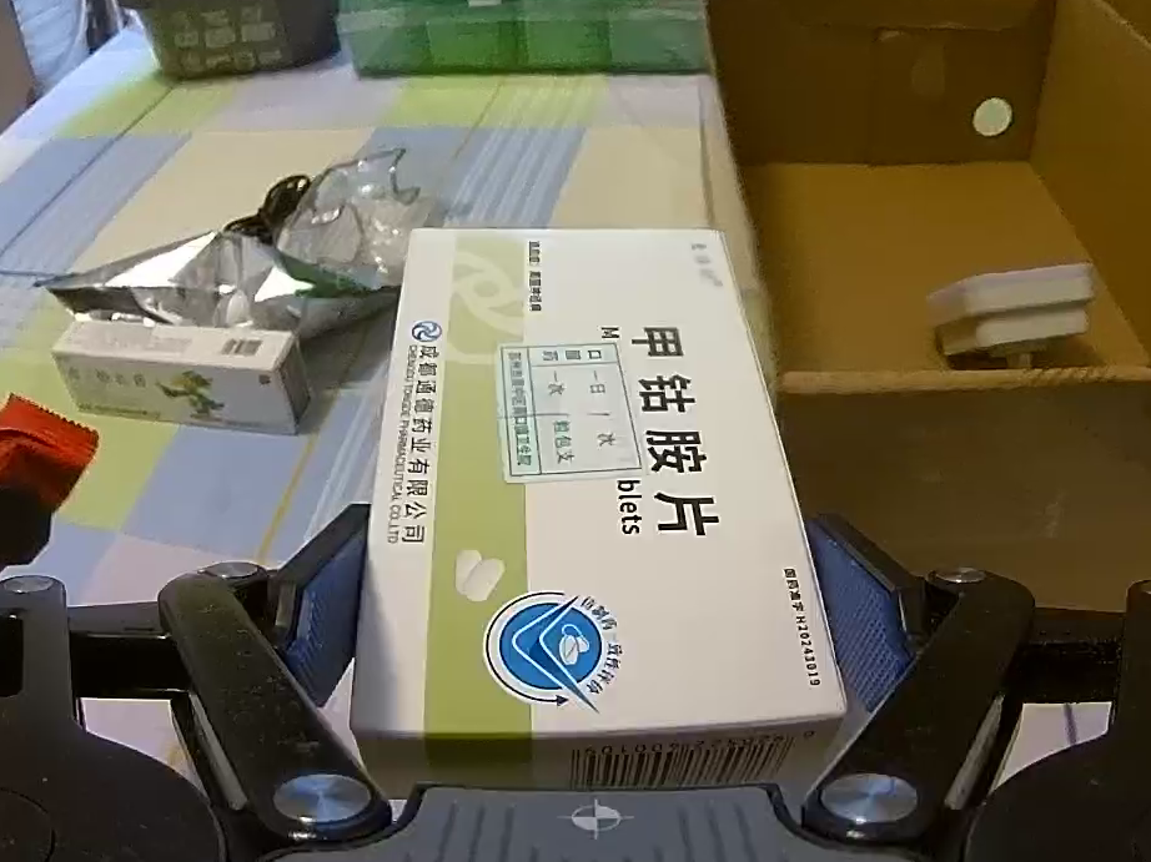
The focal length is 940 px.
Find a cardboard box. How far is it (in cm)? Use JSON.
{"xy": [593, 594], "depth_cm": 12.2}
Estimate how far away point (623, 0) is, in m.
0.61
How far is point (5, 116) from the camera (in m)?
1.33
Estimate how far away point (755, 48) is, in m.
0.49
